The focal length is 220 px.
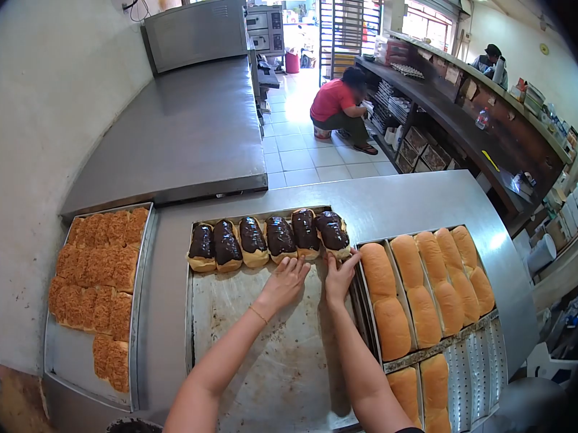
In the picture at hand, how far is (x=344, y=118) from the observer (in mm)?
1853

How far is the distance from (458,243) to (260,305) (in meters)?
0.548

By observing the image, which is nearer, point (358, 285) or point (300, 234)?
point (358, 285)

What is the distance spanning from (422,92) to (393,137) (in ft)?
1.968

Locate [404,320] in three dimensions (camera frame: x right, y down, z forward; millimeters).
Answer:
(241, 212, 376)

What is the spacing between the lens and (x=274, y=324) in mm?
466

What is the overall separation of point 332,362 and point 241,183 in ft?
1.782

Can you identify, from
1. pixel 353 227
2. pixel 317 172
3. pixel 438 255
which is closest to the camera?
pixel 438 255

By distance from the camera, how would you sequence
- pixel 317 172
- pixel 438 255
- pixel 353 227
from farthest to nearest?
pixel 317 172 > pixel 353 227 > pixel 438 255

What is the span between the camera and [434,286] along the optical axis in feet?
1.414

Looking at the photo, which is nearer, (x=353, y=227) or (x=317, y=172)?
(x=353, y=227)

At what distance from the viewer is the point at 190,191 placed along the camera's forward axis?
66.1 cm

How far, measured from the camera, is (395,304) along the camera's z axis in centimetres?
40.0

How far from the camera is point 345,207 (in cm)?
66.7

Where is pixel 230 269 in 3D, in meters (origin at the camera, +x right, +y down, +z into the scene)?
(-0.142, 0.131, 0.523)

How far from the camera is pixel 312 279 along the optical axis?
1.740 feet

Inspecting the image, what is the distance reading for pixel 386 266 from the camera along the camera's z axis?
0.448 meters

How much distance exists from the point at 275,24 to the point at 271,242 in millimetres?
3755

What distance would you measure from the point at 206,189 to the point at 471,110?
2144mm

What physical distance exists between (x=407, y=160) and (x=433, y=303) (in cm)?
160.4

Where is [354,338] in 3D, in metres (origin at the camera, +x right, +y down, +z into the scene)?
(0.129, 0.231, 0.366)

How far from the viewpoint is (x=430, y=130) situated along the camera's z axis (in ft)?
4.788

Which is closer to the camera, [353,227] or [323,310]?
[323,310]
